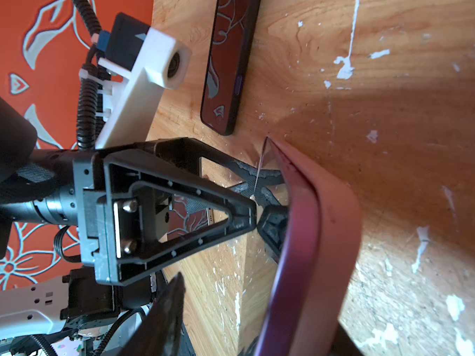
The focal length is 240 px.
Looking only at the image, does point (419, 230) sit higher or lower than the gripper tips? Higher.
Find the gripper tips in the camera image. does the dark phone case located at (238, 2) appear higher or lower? Higher.
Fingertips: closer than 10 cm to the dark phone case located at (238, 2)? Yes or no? No.
